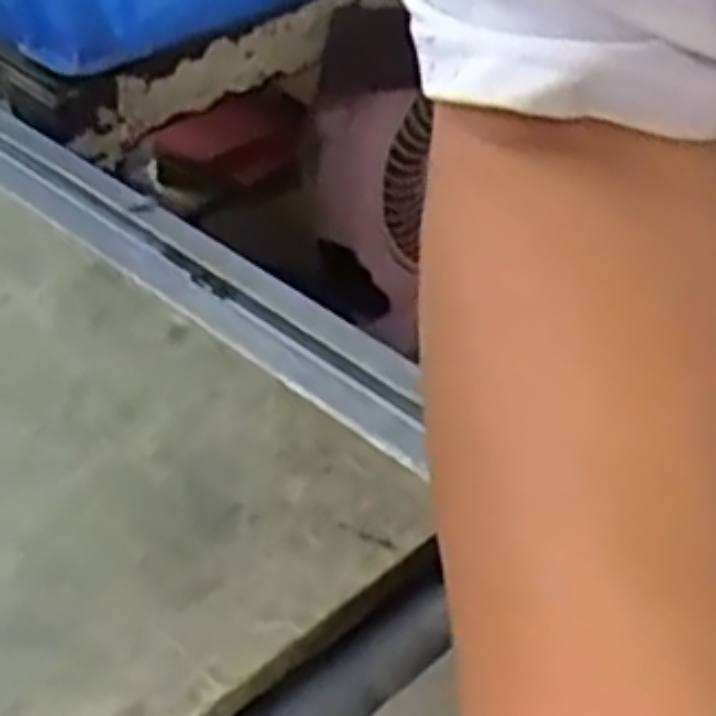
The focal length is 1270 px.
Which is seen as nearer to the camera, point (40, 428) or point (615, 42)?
point (615, 42)

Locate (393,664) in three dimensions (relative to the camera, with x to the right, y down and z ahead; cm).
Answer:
(1.0, 8.8, 37.5)

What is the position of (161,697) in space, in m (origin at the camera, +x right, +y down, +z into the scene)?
(-0.052, 0.090, 0.344)

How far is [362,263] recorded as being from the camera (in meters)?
0.929

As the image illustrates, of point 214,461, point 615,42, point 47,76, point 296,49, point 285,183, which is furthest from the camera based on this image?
point 285,183

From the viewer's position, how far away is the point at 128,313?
0.467 metres

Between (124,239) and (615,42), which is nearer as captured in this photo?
(615,42)

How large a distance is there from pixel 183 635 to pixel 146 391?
4.31 inches

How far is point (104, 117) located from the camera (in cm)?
59.2

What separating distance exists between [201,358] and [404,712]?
16.3 centimetres

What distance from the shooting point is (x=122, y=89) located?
59.3cm

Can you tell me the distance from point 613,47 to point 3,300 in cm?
26.5

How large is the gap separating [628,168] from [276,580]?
15.4 centimetres

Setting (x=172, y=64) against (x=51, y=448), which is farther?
(x=172, y=64)

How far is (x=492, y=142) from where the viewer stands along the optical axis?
31.9 centimetres

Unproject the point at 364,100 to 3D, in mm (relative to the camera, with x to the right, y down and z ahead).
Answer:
(5, -183, 897)

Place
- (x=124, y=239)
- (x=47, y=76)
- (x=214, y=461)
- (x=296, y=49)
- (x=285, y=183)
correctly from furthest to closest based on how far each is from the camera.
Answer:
(x=285, y=183) > (x=296, y=49) > (x=47, y=76) > (x=124, y=239) > (x=214, y=461)

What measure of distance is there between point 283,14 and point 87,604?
368mm

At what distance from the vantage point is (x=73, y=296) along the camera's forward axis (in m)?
0.478

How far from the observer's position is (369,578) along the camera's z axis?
374 mm

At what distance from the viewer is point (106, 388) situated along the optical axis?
44.4cm

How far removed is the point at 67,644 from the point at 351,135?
595mm

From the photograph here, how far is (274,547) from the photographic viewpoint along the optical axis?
38.3 cm
